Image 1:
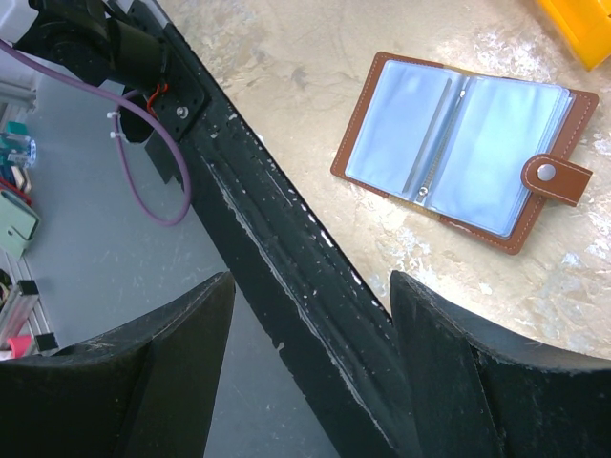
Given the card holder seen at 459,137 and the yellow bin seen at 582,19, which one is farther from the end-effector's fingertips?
yellow bin
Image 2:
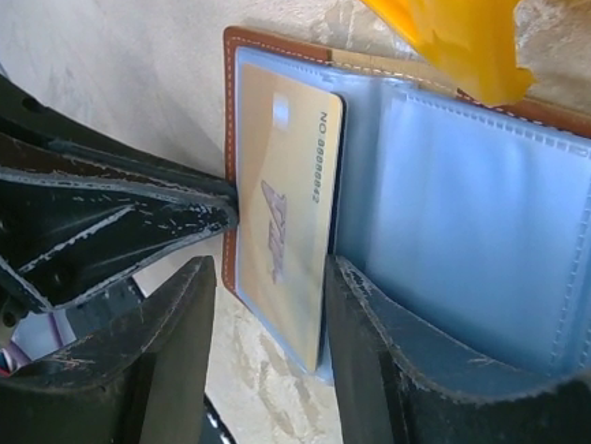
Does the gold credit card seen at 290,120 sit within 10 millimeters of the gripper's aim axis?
Nope
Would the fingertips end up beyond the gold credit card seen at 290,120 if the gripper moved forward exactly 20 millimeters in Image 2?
Nope
